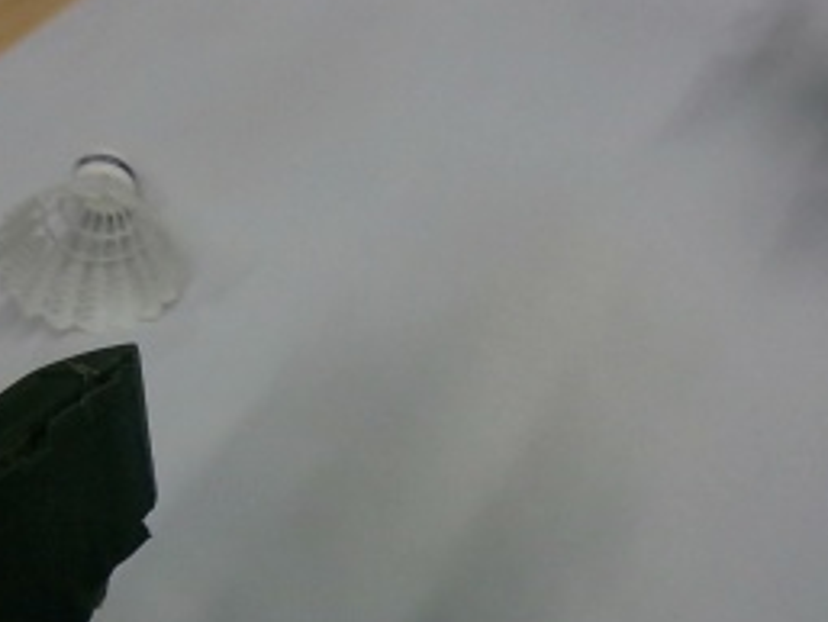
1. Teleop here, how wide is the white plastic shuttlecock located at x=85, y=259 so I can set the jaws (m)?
0.064 m
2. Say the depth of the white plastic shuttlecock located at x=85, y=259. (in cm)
28.8 cm
